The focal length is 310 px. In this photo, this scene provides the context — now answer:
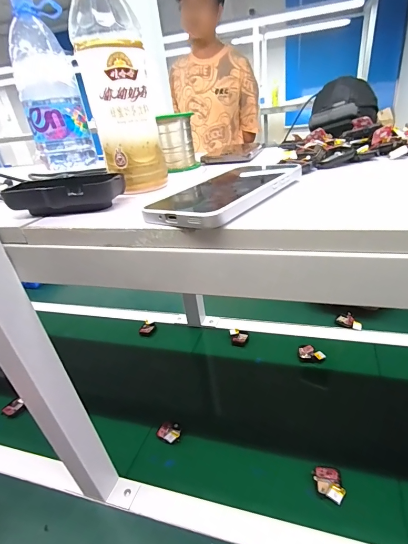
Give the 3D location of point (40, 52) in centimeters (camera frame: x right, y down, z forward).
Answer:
(-26.9, -36.0, 56.8)

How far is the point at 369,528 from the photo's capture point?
376 millimetres

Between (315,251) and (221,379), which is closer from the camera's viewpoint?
(315,251)

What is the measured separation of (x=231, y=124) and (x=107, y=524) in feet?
5.10

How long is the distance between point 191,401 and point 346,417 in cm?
40.6

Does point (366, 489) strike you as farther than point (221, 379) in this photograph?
No

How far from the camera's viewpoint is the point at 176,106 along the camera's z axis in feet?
5.17

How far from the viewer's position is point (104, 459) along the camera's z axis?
44.8 centimetres

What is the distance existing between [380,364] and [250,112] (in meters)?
1.30

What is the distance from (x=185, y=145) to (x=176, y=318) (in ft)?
1.65

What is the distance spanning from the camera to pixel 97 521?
0.43 m

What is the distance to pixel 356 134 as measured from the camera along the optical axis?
0.41 metres

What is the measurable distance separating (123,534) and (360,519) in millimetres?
326

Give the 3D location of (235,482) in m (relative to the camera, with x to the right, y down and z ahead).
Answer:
(0.049, 0.327, 0.458)

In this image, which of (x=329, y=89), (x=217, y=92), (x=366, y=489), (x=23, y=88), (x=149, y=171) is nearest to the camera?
(x=149, y=171)

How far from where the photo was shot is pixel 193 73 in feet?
4.84

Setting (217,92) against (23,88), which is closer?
(23,88)

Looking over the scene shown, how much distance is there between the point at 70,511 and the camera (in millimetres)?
444

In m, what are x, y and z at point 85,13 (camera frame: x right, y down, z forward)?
(-0.102, -0.224, 0.300)

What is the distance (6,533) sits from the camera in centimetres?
43.9

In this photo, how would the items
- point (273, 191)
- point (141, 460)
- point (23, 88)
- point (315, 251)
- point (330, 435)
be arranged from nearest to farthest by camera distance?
1. point (315, 251)
2. point (273, 191)
3. point (141, 460)
4. point (23, 88)
5. point (330, 435)

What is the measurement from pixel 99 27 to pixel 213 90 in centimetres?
128.1

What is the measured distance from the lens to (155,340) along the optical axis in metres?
0.81
